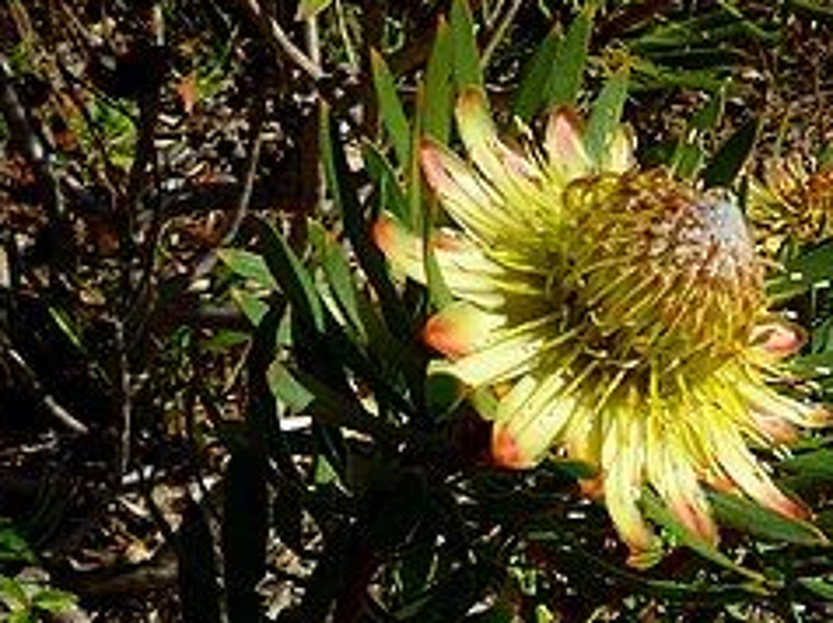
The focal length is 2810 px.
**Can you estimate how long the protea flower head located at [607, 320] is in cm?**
11.2 centimetres

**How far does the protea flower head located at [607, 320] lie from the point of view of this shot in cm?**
60.6 centimetres

